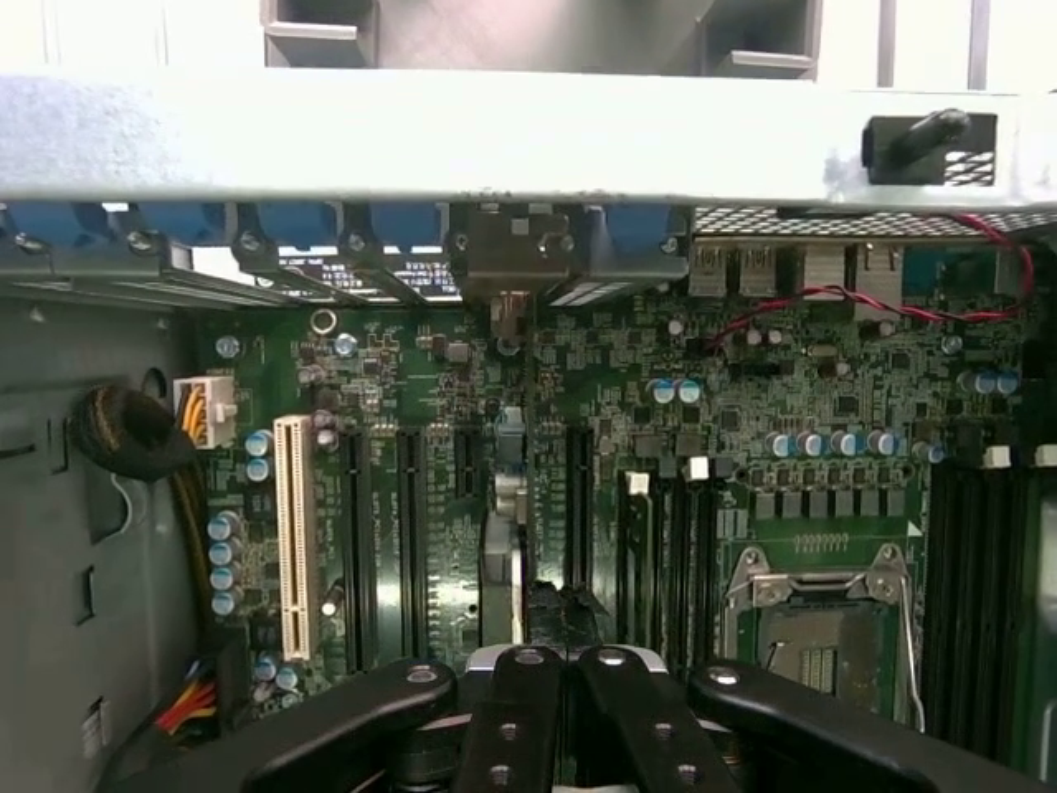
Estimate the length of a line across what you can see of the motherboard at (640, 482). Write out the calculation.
Actual size ~ 27.4 cm
Edges: (209, 475), (931, 488)
Size in pixels = sqrt((931 - 209)**2 + (488 - 475)**2) = 722 px
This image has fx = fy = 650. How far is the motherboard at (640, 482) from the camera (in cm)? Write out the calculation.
Distance = focal length * actual size / size in pixels = 650 * 27.4 / 722 = 24.7 cm
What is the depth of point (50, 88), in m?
0.08
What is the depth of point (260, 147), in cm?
8.3
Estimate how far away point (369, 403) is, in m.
0.24
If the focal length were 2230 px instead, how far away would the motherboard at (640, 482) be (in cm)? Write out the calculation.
Distance = focal length * actual size / size in pixels = 2230 * 27.4 / 722 = 84.6 cm
